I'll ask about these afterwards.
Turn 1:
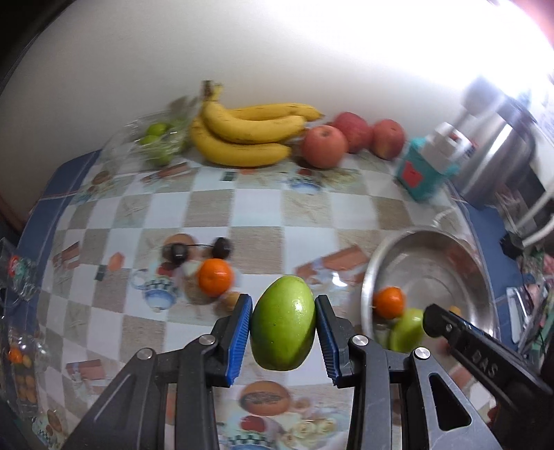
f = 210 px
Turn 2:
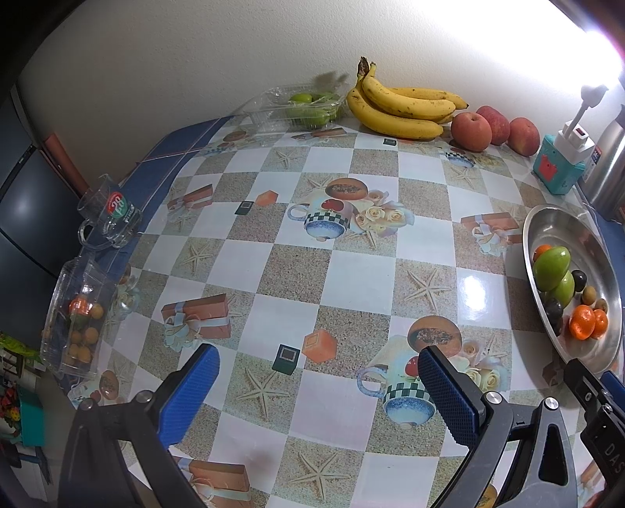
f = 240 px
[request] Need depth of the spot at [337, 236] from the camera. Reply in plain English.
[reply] The depth is 0.258 m.
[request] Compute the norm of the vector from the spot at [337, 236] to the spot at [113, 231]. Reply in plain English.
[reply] Close to 0.373 m.
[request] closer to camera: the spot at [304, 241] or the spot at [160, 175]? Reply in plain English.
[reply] Closer: the spot at [304, 241]
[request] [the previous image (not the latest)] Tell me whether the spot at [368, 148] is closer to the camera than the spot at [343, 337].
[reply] No
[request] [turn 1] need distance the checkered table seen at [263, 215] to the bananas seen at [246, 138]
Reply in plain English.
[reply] Estimated: 0.122 m.
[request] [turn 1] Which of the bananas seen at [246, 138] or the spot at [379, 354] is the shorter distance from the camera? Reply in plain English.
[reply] Looks like the spot at [379, 354].
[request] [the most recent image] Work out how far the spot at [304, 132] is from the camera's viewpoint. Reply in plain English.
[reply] Estimated at 0.374 m.
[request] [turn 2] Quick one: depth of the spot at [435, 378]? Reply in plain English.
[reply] The spot at [435, 378] sits about 0.087 m away.
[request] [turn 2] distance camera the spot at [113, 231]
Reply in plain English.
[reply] Its depth is about 0.297 m.
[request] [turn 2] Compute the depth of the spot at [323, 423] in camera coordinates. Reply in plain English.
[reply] Roughly 0.172 m.
